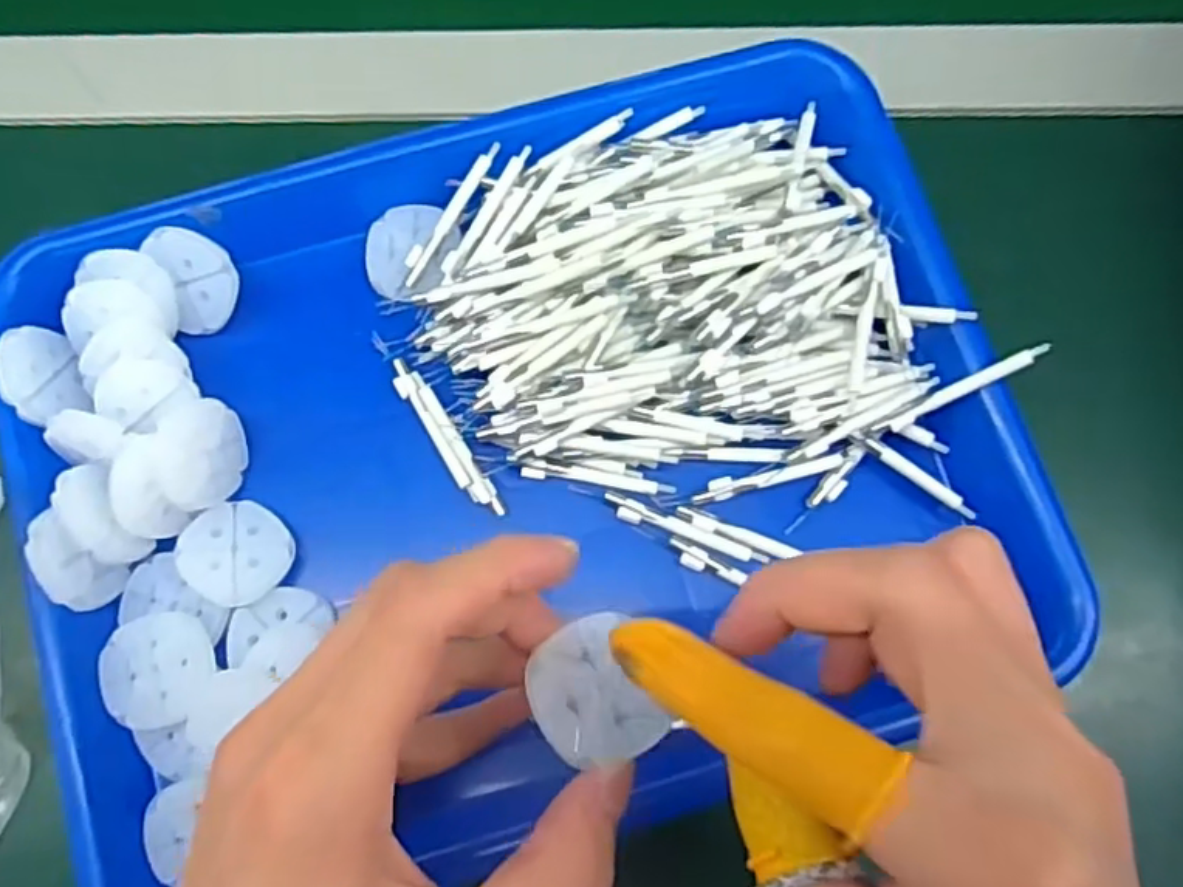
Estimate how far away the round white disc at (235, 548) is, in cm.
29.7
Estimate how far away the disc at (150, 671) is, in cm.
28.9
